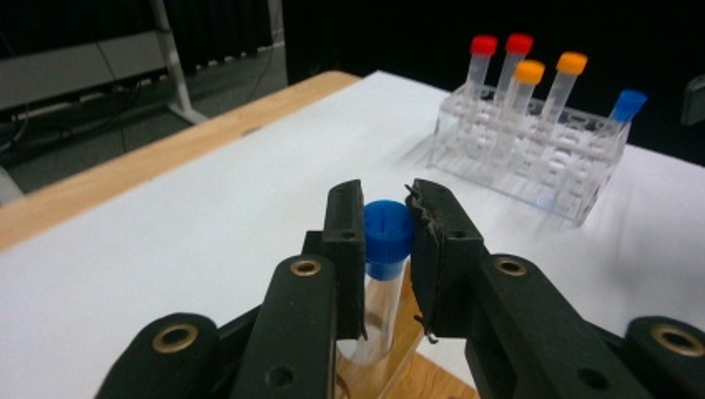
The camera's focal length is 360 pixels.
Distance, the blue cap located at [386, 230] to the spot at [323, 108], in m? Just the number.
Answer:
0.421
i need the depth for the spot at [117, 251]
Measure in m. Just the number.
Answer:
0.279
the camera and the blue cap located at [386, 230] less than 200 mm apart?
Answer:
Yes
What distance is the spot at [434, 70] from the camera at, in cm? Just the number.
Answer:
111.3
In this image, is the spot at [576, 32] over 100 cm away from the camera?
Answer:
No
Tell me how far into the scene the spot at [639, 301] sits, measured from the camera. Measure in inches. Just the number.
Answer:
10.3
